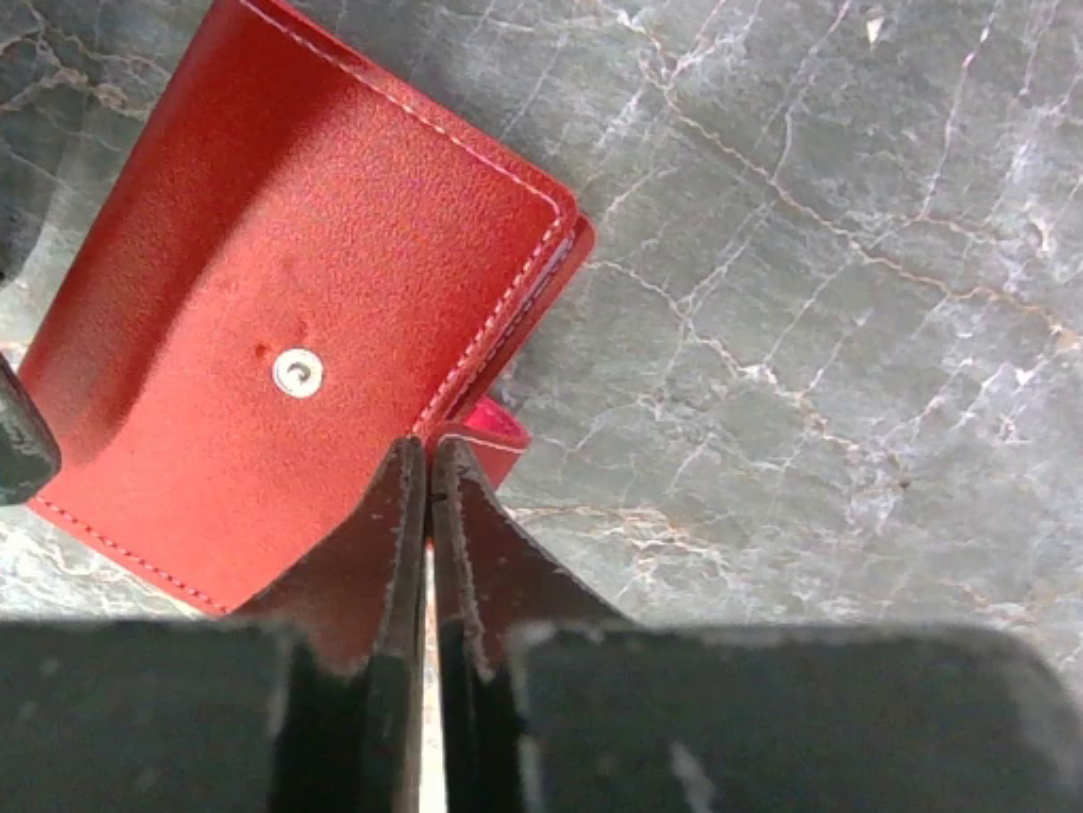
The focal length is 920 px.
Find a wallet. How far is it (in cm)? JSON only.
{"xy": [328, 258], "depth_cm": 15.6}
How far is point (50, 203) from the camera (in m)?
0.177
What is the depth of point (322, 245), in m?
0.155
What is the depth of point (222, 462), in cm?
16.7
